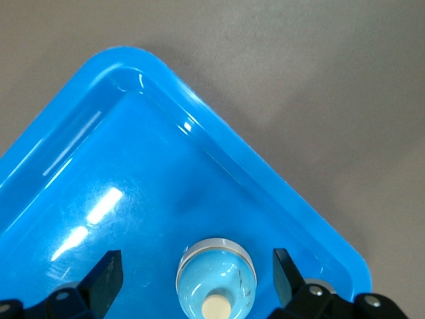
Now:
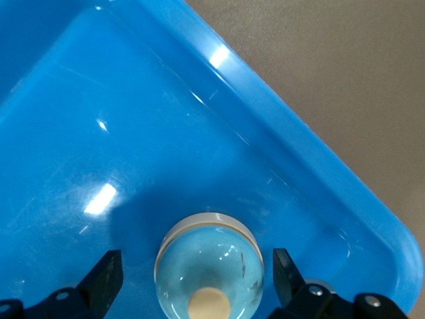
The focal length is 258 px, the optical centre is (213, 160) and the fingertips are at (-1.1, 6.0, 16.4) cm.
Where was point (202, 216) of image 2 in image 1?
[212, 241]
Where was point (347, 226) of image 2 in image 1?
[317, 251]
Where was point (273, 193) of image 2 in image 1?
[264, 224]
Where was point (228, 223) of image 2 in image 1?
[230, 247]
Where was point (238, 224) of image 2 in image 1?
[238, 248]
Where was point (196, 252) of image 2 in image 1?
[207, 269]
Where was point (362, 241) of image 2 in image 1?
[329, 262]
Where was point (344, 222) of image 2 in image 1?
[314, 248]
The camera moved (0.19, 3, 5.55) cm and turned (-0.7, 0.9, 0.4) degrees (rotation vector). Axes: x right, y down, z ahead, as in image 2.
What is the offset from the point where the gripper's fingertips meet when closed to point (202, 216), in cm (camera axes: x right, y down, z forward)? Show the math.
Same point in image 1: (212, 241)
Lens distortion: small
Corrected for the turn = (212, 241) rotated by (0.7, -0.9, -0.4) degrees = (209, 238)
Disparity in y = 238 - 216 = 22 px
Pixels from centre = 238 - 160 = 78 px
Depth = (focal length * move down - pixels from centre * move ahead) / disparity = (258 * 3 - 78 * 5.55) / 22 = (774 - 432.9) / 22 = 341.1 / 22 = 15.5 cm
Right of the camera = (x - centre x) * depth / focal length = (202 - 213) * 15.5 / 258 = -0.7 cm
Down from the camera = (y - centre y) * depth / focal length = (216 - 160) * 15.5 / 258 = 3.4 cm
Offset = (right, down, depth) - fingertips = (-0.7, 3.4, 15.5) - (-1.1, 6.0, 16.4) = (0.4, -2.6, -0.9) cm
Would closing now pinch that exact spot? no
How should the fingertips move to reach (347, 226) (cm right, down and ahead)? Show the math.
Same point in image 1: (317, 251)
Lens distortion: small
Corrected for the turn = (317, 251) rotated by (0.7, -0.9, -0.4) degrees = (313, 246)
Disparity in x = 313 - 347 = -34 px
Pixels from centre = 313 - 213 = 100 px
Depth = (focal length * move right - pixels from centre * move ahead) / disparity = (258 * 0.19 - 100 * 5.55) / (-34) = (49.02 - 555) / (-34) = -505.98 / (-34) = 14.9 cm
Right of the camera = (x - centre x) * depth / focal length = (347 - 213) * 14.9 / 258 = 7.7 cm
Down from the camera = (y - centre y) * depth / focal length = (226 - 160) * 14.9 / 258 = 3.8 cm
Offset = (right, down, depth) - fingertips = (7.7, 3.8, 14.9) - (-1.1, 6.0, 16.4) = (8.8, -2.2, -1.5) cm
Would closing now pinch that exact spot? no
